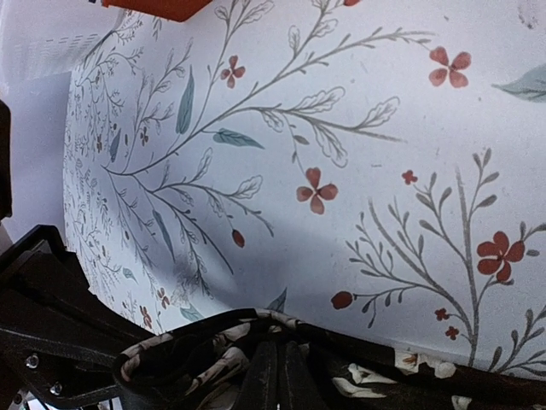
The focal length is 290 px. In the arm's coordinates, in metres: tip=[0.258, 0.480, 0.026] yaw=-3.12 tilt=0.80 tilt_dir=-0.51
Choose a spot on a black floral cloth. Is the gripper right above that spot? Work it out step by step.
Black floral cloth: pixel (241, 359)
Where the gripper would land: (298, 340)
Offset right in the picture ≈ -0.006 m
Offset up in the picture ≈ 0.000 m
Picture right, in the arm's axes = (cos(yaw), sin(yaw)) = (cos(-3.12), sin(-3.12)) = (-1.000, -0.022)
Picture up, in the arm's axes = (-sin(yaw), cos(yaw)) = (0.022, -1.000)
Move = offset right × picture right + offset up × picture up = -0.006 × (-1.000, -0.022) + 0.000 × (0.022, -1.000) = (0.006, 0.000) m
Target = tip + move = (0.258, 0.480) + (0.006, 0.000) = (0.264, 0.480) m
Length of the move = √(0.006² + 0.000²) = 0.006 m
Lined up (within 0.02 m)? 0.006 < 0.02, so yes
